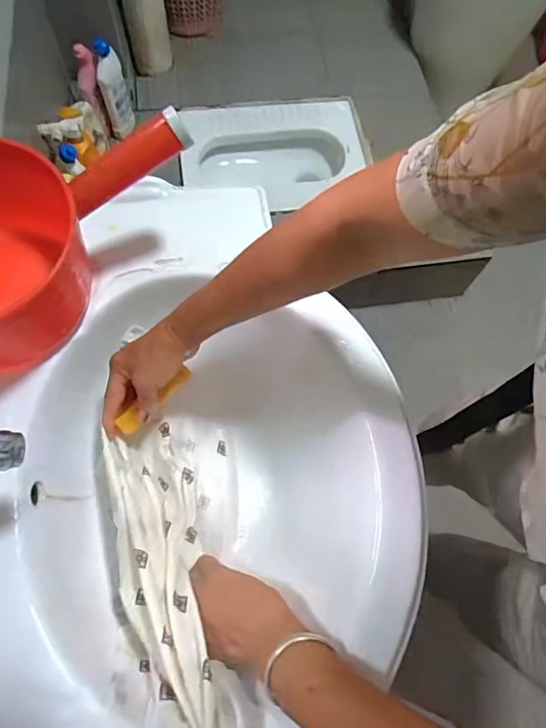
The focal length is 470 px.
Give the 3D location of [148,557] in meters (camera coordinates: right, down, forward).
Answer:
(-0.112, 0.174, 0.419)

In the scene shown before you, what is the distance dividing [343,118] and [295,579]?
121.0 cm

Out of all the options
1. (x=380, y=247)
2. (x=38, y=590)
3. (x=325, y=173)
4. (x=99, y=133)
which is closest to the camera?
(x=380, y=247)

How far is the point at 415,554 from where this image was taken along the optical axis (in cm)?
50.8

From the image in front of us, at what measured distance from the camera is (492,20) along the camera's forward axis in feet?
4.213

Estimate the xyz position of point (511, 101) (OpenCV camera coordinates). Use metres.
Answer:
(0.117, -0.128, 0.227)

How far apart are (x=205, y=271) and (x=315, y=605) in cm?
36.5

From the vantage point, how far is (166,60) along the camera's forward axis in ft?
4.529

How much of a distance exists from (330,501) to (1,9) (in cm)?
128.3

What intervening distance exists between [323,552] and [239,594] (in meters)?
0.137

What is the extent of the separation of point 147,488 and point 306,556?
0.606 feet

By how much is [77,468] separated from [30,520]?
11.2 centimetres

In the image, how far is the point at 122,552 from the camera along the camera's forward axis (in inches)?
17.86

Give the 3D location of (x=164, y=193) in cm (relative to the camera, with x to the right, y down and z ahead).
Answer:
(-12.3, -19.3, 52.8)

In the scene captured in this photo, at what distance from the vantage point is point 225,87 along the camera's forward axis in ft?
4.855

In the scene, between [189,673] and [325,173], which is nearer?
[189,673]

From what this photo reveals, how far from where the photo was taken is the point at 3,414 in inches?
17.71

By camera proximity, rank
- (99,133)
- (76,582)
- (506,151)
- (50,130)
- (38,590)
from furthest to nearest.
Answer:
(99,133) > (50,130) > (76,582) > (38,590) > (506,151)

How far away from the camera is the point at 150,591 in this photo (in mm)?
401

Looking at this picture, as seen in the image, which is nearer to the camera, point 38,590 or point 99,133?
point 38,590

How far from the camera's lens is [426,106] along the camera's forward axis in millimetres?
1551

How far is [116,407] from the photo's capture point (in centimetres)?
47.0

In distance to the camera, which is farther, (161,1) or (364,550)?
(161,1)
